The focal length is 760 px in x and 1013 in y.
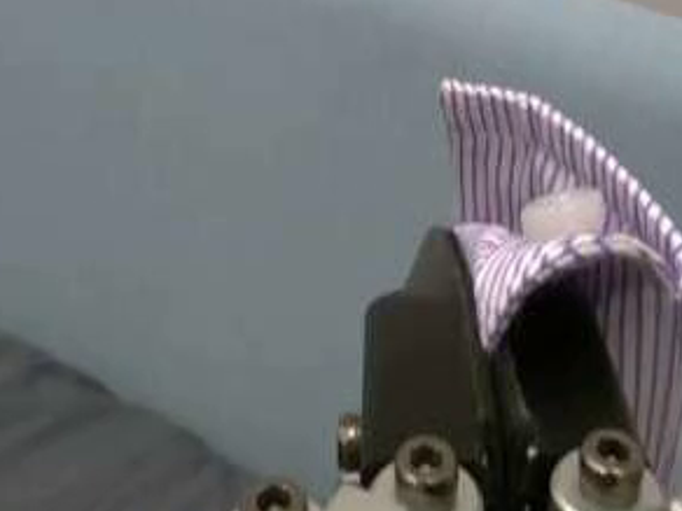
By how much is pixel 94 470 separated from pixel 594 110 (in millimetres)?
445

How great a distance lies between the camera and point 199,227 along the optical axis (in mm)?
641

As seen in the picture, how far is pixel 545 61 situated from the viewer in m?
0.508

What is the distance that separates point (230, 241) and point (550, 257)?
21.27 inches

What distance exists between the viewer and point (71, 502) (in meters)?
0.606

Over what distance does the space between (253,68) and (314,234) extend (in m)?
0.106

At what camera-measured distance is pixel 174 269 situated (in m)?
0.662

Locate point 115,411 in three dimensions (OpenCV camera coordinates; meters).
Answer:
(-0.200, 0.106, 0.688)

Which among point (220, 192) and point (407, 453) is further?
point (220, 192)

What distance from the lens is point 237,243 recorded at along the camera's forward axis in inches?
24.82

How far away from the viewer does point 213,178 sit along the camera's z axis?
2.052 ft

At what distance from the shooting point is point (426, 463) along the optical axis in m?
0.091

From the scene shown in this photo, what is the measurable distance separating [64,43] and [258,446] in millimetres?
306

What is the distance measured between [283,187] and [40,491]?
263mm

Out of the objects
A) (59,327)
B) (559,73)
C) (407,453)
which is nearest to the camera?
(407,453)

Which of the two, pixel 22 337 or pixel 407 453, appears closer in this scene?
pixel 407 453

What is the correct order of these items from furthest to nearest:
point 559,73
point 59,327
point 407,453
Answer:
point 59,327
point 559,73
point 407,453

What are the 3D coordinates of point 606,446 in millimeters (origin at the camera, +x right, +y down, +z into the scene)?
(32, 17, 88)

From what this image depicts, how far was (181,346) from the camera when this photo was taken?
2.219ft

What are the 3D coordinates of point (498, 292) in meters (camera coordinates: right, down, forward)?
(0.023, 0.004, 0.110)

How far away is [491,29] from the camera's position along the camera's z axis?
52.1 centimetres

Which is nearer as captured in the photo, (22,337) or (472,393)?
(472,393)

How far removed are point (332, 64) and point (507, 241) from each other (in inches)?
17.96
